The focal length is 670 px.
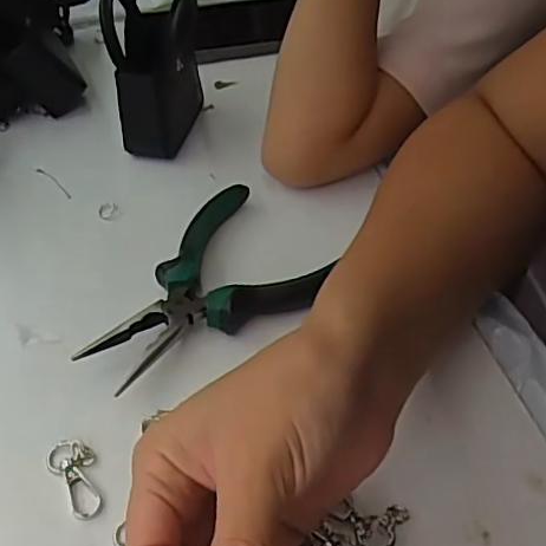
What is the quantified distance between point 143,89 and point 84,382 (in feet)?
0.635

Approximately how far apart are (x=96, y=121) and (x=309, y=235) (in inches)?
7.29

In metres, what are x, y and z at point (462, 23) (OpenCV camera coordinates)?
(0.109, -0.145, 0.415)

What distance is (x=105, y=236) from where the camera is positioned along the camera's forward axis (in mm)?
403

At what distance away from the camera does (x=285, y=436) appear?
210 millimetres

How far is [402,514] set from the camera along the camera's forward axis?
0.282 metres

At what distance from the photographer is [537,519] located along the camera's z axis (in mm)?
285

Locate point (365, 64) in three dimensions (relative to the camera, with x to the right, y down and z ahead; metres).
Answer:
(0.053, -0.123, 0.412)

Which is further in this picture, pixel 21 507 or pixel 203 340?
pixel 203 340

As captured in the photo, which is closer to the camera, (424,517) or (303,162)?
(424,517)

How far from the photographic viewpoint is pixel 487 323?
35.2 centimetres

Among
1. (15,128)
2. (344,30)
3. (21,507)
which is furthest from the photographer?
(15,128)

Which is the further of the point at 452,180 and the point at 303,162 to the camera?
the point at 303,162

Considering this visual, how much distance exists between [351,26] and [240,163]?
0.106 m

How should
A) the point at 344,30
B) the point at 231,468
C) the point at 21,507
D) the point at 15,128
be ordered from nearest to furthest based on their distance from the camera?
1. the point at 231,468
2. the point at 21,507
3. the point at 344,30
4. the point at 15,128

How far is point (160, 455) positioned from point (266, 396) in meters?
0.042

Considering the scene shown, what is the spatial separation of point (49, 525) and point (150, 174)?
24.5 cm

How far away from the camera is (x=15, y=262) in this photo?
0.383 metres

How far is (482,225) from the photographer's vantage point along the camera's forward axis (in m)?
0.321

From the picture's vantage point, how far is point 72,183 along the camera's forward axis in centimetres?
43.3

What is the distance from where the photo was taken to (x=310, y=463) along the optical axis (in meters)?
0.210

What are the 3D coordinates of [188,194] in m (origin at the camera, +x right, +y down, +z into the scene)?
(-0.055, -0.050, 0.426)

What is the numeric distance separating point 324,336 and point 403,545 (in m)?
0.104
